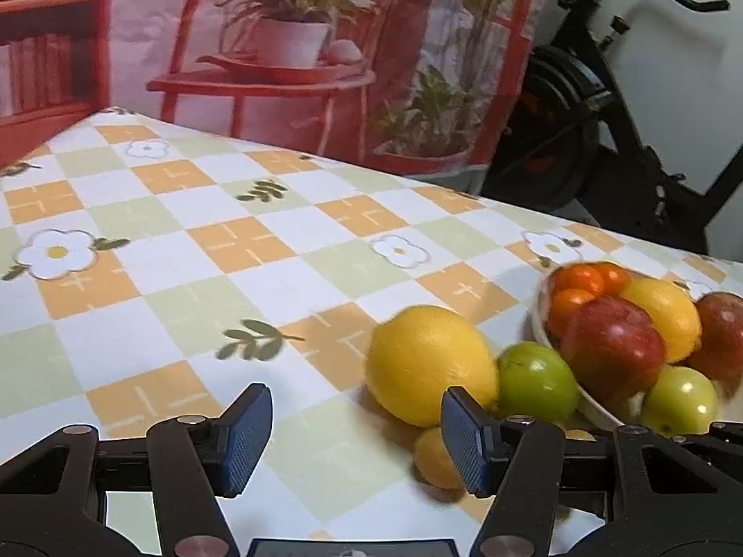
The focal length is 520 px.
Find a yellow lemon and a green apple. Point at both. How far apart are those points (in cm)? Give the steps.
Yellow lemon: pixel (427, 351), depth ≈ 22.1 cm
Green apple: pixel (682, 404), depth ≈ 23.4 cm
Gap in the image plane ≈ 15.0 cm
Depth gap = 23.4 - 22.1 = 1.3 cm
Straight-line distance = √(gap in the image plane² + depth gap²) = √(15.0² + 1.3²) = 15.1 cm
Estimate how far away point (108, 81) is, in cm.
64.7
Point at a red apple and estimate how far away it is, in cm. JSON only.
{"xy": [612, 348], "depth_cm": 24.2}
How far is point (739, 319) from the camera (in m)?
0.286
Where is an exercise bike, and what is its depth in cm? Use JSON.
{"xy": [551, 160], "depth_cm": 134.9}
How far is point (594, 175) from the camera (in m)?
1.298
